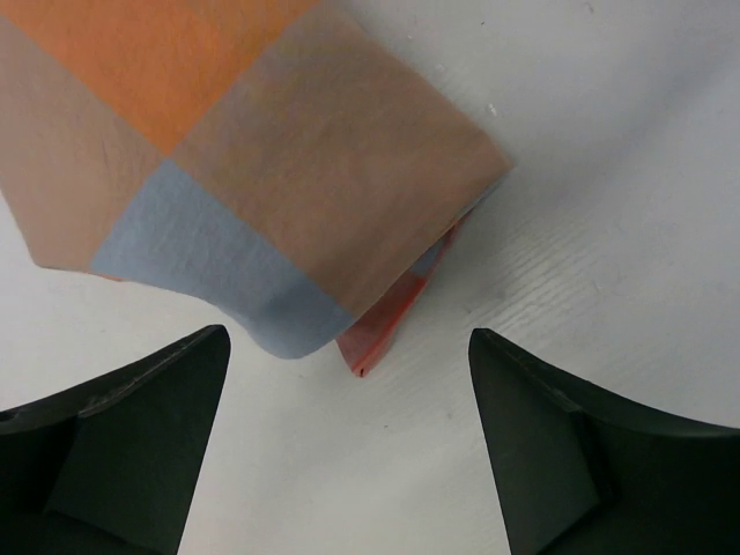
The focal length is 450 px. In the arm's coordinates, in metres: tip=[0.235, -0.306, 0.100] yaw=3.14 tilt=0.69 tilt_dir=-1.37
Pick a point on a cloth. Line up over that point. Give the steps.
Cloth: at (237, 155)
Where the gripper would land: (370, 303)
Gap right in the image ≈ -0.044 m
Gap up in the image ≈ 0.059 m
Image right, in the arm's axes = (cos(yaw), sin(yaw)) = (cos(3.14), sin(3.14)) = (-1.000, 0.002)
Image up, in the arm's axes = (-sin(yaw), cos(yaw)) = (-0.002, -1.000)
Move = gap right × image right + gap up × image up = -0.044 × (-1.000, 0.002) + 0.059 × (-0.002, -1.000) = (0.044, -0.059) m
Target = tip + move = (0.235, -0.306) + (0.044, -0.059) = (0.279, -0.365) m
Distance to move = √(0.044² + (-0.059)²) = 0.074 m
Already lined up (within 0.02 m)? 0.074 ≥ 0.02, so no
